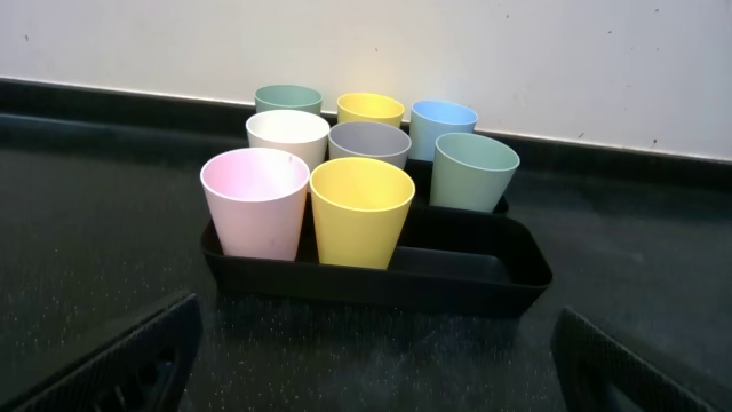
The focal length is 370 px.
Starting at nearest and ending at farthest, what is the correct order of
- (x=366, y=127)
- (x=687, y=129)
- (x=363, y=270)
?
1. (x=363, y=270)
2. (x=366, y=127)
3. (x=687, y=129)

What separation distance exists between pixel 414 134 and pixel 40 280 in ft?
1.18

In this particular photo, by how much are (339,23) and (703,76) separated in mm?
441

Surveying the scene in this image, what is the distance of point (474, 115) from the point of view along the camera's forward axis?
0.42 meters

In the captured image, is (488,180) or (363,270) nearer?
(363,270)

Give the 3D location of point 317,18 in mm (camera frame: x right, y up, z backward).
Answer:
(-46, 215, -422)

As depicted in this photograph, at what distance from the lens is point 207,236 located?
0.887 feet

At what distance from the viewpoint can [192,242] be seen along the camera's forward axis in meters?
0.33

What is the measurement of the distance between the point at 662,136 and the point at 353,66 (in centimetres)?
41.7

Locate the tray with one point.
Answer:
(459, 269)

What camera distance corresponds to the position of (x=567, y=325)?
84mm

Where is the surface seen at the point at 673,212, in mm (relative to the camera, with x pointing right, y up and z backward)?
(400, -7, -465)

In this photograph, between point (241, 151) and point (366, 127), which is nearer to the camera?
point (241, 151)

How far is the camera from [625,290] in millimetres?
331

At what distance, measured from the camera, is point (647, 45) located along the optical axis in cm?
42.5

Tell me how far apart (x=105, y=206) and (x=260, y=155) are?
0.19 meters

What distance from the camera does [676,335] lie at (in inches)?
11.50

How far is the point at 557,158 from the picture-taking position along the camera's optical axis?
0.49 m
